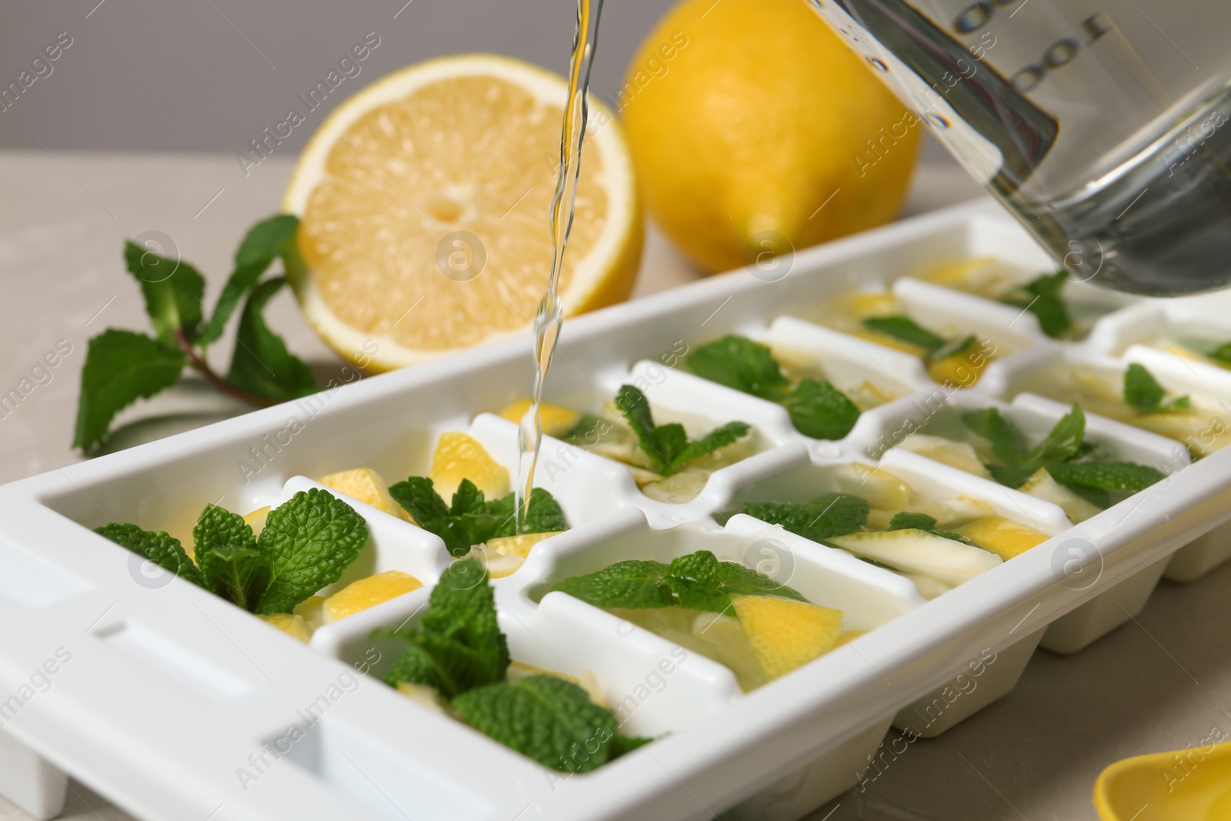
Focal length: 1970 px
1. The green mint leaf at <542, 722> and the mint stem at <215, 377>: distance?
about 15.6 cm
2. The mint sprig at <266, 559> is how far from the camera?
about 27.4 cm
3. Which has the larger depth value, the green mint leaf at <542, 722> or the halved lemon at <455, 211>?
the halved lemon
